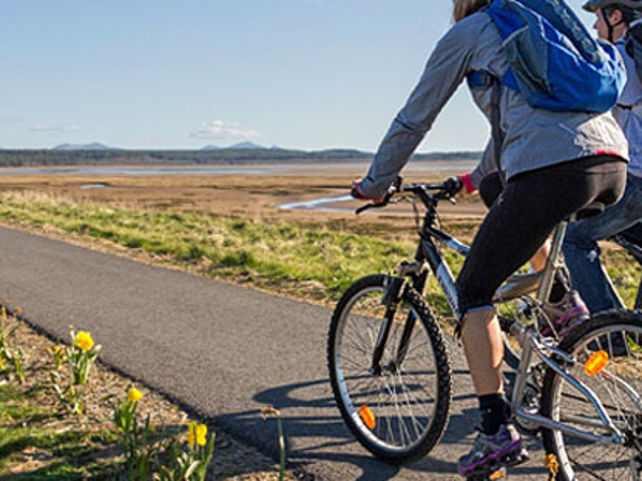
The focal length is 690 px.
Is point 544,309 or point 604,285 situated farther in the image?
point 604,285

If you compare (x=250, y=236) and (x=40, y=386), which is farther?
(x=250, y=236)

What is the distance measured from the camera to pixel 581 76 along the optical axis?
266cm

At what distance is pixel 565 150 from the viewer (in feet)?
8.85

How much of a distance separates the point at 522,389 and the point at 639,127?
1771 mm

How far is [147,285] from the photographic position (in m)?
8.56

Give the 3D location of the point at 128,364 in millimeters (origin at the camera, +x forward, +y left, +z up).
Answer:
(5294, 1484, -953)

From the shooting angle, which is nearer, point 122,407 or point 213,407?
point 122,407

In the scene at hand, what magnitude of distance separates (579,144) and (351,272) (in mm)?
6872

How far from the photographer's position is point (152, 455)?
3600 millimetres

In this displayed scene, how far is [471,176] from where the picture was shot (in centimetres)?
385

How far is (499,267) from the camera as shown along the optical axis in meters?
2.89

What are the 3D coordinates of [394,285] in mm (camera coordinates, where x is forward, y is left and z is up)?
(3599, -370, -229)

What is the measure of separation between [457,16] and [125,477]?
2718 mm

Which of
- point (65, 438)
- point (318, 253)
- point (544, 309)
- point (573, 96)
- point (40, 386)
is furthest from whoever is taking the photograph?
point (318, 253)

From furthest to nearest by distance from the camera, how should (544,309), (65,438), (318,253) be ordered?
(318,253) > (65,438) > (544,309)

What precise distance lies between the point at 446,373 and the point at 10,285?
274 inches

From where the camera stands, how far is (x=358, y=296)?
12.5ft

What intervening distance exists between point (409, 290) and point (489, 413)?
30.0 inches

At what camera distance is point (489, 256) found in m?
2.89

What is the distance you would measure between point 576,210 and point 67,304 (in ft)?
19.9

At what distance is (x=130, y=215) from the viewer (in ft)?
74.7

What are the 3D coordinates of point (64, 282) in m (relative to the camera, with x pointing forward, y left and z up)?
(8.75, 3.32, -0.55)
